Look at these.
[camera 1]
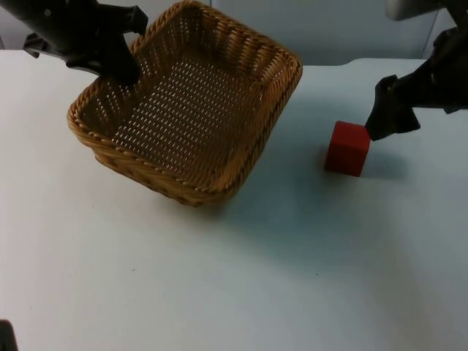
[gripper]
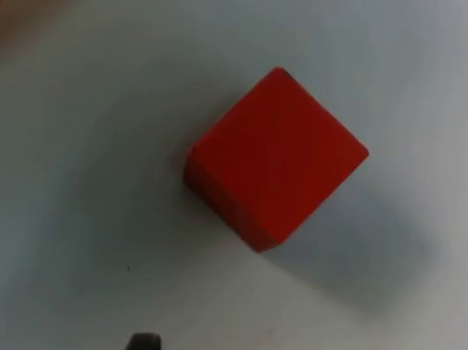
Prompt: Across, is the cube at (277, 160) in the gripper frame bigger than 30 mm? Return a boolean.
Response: True

